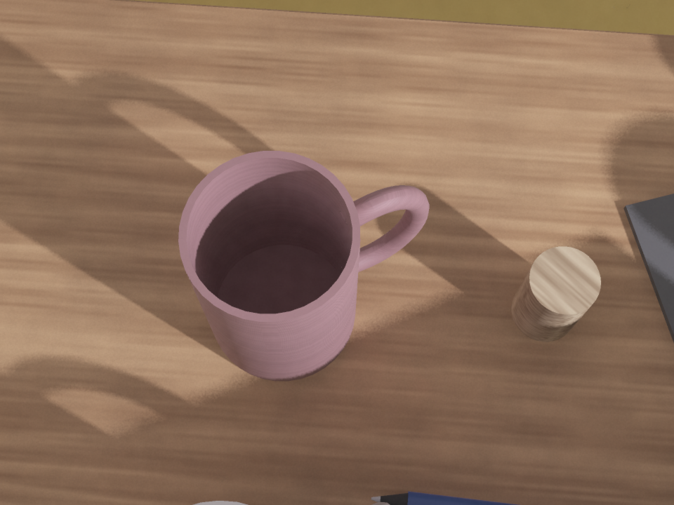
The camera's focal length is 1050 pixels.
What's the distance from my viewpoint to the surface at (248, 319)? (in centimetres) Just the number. 38.4
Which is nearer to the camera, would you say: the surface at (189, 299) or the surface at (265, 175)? surface at (265, 175)
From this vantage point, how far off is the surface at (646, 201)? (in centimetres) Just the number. 51.0
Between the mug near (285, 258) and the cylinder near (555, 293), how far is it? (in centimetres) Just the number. 13.0
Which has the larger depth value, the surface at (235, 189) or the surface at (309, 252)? surface at (309, 252)
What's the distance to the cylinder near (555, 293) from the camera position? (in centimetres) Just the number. 44.8
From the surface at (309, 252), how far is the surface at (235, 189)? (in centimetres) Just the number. 8.6
